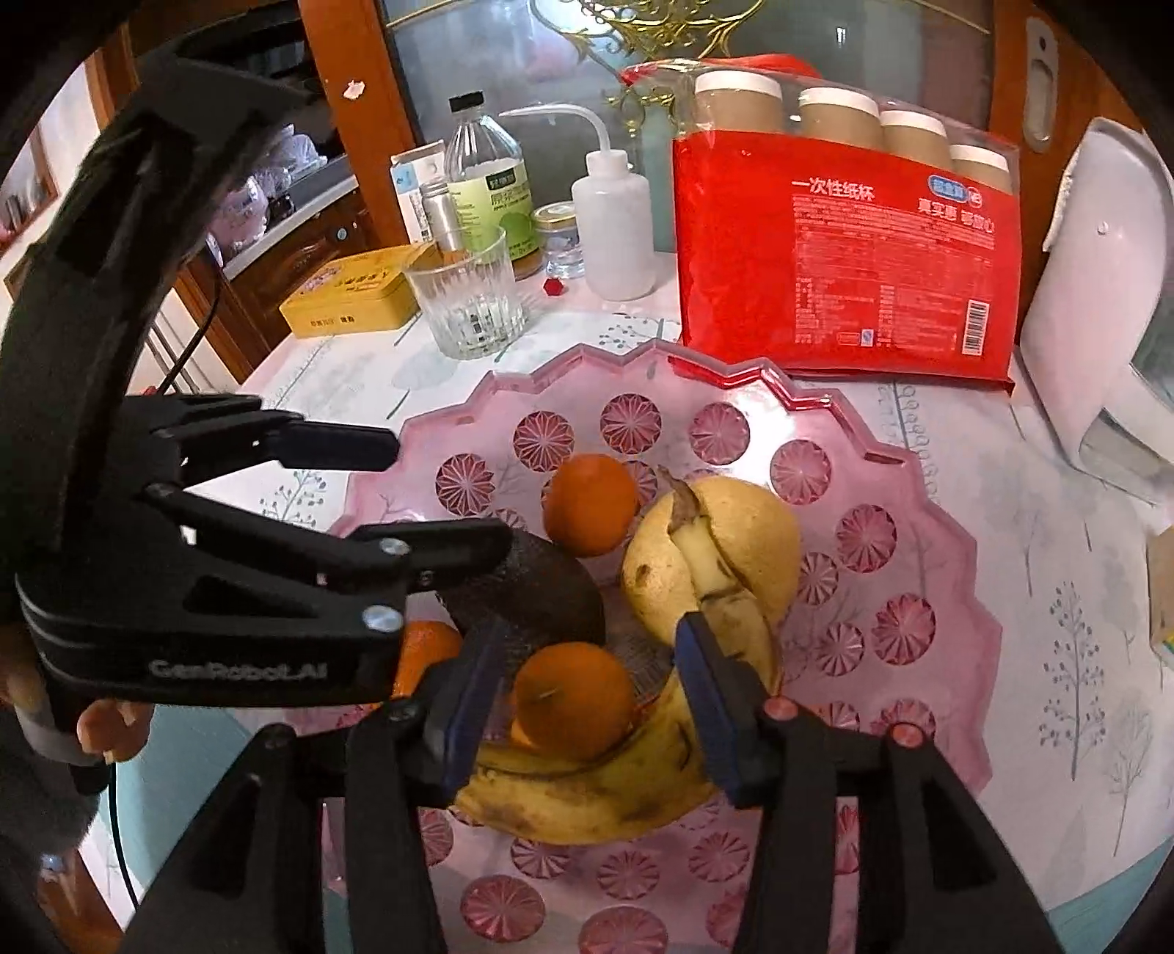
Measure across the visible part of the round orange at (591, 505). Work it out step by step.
Real size ≈ 3.7 cm
Edge pixels: (549, 485), (629, 524)
Size in the image = √((629 − 549)² + (524 − 485)²) = 89 px
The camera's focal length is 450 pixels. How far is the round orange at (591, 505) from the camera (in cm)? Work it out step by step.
Distance from the camera = focal length × real size ÷ size in the image = 450 × 3.7 ÷ 89 = 18.7 cm
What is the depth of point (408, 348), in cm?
35.7
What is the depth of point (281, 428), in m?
0.133
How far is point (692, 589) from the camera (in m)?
0.151
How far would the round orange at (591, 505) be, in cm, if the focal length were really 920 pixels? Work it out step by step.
Distance from the camera = focal length × real size ÷ size in the image = 920 × 3.7 ÷ 89 = 38.2 cm
